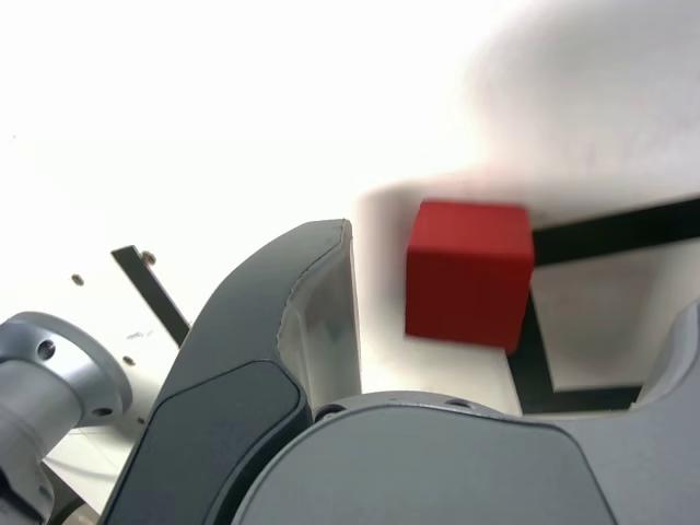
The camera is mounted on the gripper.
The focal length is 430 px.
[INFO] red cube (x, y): (469,275)
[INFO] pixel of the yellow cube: Yellow cube not visible.
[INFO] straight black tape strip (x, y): (154,289)
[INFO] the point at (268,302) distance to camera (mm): 88
